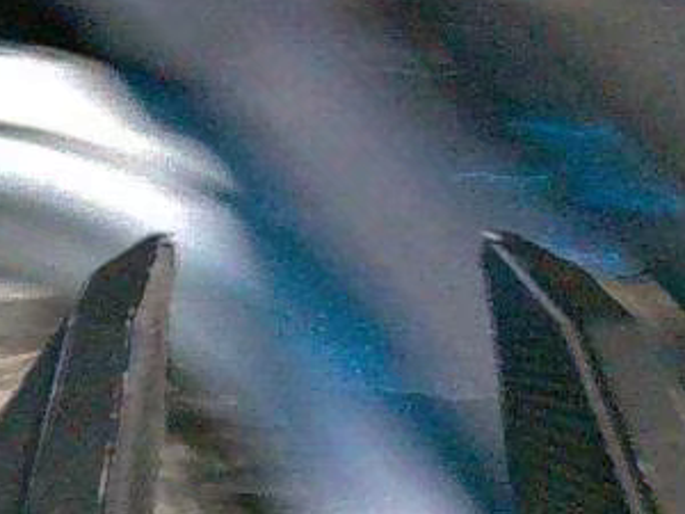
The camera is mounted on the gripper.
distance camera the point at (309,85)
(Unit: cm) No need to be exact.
38 cm
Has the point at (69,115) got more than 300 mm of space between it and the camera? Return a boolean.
True
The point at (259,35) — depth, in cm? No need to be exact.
38 cm
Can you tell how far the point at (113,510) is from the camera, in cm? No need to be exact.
7 cm
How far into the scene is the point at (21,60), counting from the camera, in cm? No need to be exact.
40 cm
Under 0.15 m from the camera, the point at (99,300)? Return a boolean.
True
